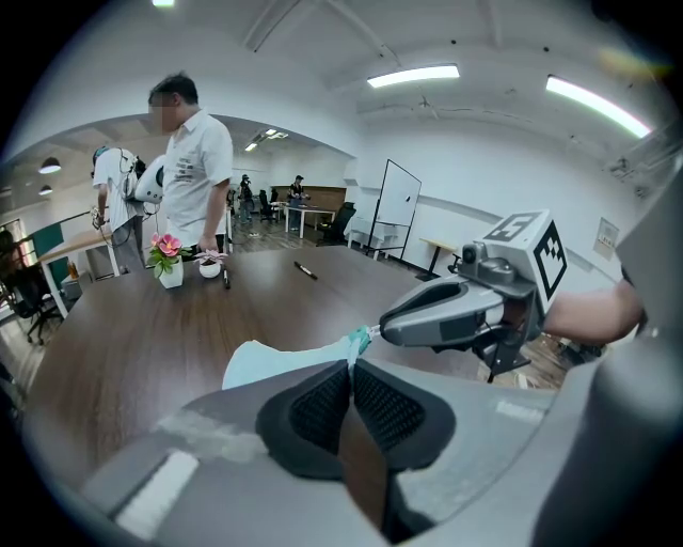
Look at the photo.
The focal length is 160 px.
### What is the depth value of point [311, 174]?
approx. 402.7 cm

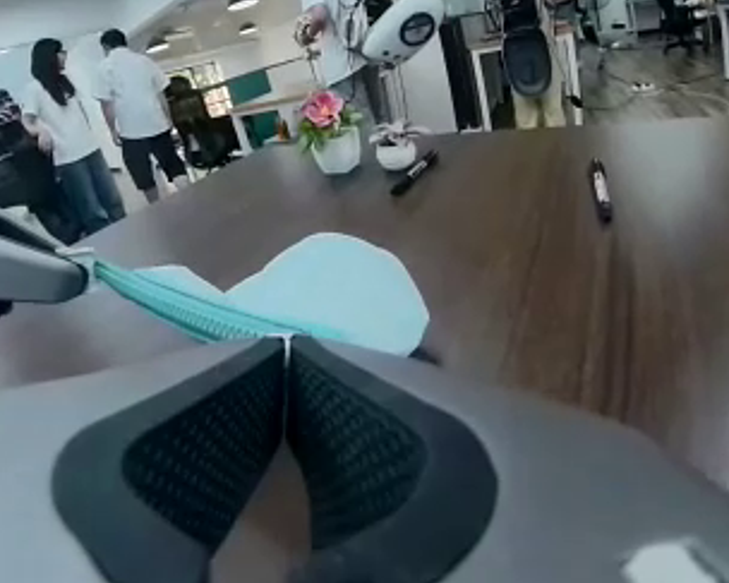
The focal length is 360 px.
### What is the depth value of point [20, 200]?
approx. 129.3 cm

